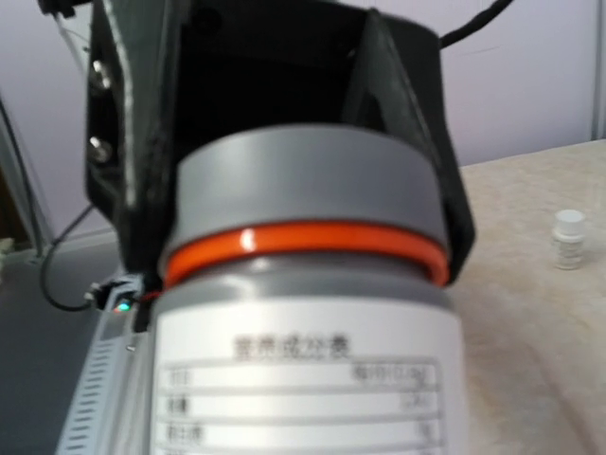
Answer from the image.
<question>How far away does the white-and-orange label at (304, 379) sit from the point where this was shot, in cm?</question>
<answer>5.4 cm</answer>
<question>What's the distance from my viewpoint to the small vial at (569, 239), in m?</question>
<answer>0.470 m</answer>
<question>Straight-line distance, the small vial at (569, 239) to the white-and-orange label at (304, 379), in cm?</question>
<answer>50.5 cm</answer>
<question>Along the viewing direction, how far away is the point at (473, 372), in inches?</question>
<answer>15.4 in</answer>
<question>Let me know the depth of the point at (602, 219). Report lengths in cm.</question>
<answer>55.8 cm</answer>
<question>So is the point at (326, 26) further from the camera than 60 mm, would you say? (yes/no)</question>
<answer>Yes</answer>
